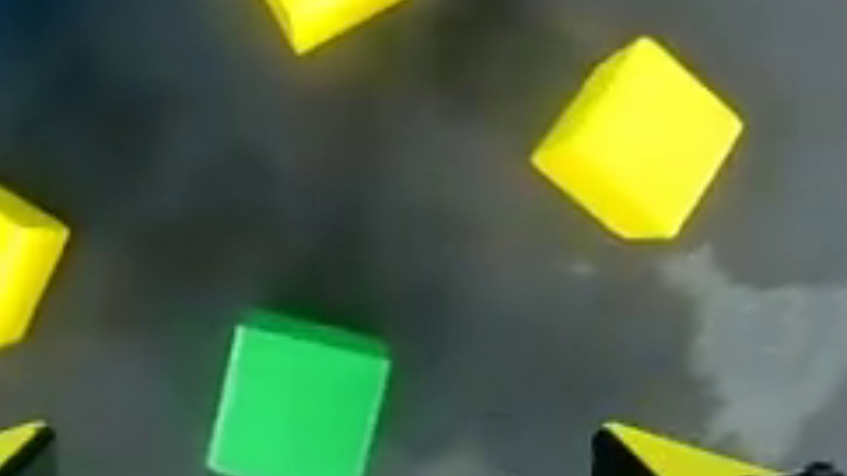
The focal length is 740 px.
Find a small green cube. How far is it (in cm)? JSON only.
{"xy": [299, 404], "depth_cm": 13.2}
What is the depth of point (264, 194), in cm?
16.3
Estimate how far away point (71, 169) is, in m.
0.163
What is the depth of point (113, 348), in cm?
16.0
